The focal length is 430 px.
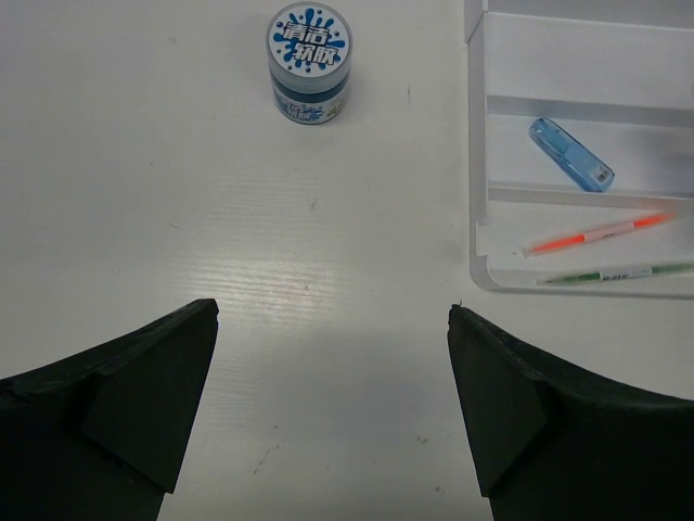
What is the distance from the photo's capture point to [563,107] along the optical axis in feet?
1.247

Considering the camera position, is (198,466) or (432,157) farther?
(432,157)

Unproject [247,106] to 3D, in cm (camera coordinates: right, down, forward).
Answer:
(-8.6, -13.7, 36.8)

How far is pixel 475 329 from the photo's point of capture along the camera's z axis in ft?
0.384

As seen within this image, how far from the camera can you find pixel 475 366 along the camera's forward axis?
0.116 metres

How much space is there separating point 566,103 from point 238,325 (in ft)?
1.133

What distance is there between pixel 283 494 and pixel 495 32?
0.442m

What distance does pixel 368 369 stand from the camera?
346mm

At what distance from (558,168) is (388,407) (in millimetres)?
257

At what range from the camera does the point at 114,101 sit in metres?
0.360

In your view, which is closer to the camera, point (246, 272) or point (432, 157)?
point (246, 272)

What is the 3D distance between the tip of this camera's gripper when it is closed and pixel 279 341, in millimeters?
206

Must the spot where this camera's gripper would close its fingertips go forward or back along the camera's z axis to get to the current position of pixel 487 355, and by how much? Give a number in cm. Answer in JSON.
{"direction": "back", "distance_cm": 4.4}

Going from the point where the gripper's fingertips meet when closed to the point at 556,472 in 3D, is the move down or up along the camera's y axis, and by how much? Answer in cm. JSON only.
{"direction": "down", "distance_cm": 1.8}

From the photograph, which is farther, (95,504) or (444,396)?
(444,396)

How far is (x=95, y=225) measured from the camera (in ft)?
1.133

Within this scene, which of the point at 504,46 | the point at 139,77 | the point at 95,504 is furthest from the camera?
the point at 504,46

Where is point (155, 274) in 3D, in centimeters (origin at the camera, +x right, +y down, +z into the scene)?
(-15.5, 0.8, 34.4)

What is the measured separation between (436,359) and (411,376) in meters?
0.025

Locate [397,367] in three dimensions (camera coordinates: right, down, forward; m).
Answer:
(0.041, 0.084, 0.348)

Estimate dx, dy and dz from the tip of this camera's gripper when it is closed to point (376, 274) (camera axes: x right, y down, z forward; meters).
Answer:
(0.031, -0.009, 0.208)

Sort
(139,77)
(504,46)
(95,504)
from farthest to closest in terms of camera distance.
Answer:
(504,46), (139,77), (95,504)

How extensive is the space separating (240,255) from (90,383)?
277mm

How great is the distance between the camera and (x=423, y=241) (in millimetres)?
364

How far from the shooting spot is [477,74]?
0.367m

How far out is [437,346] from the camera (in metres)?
0.353

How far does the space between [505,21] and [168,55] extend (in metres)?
0.310
